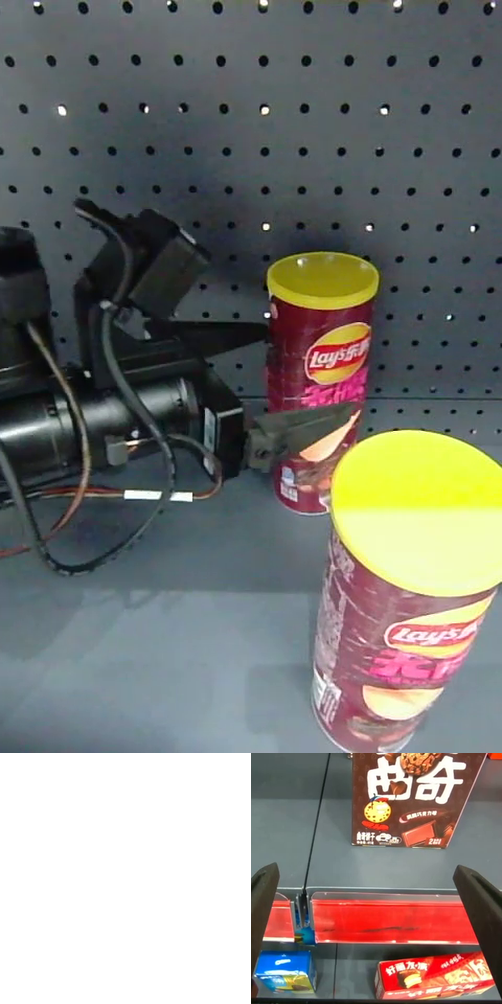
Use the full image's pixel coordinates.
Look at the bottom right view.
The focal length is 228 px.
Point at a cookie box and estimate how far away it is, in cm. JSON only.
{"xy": [412, 798], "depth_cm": 20.9}
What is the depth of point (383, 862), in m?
0.233
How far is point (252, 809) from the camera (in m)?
0.276
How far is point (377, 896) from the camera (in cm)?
21.1
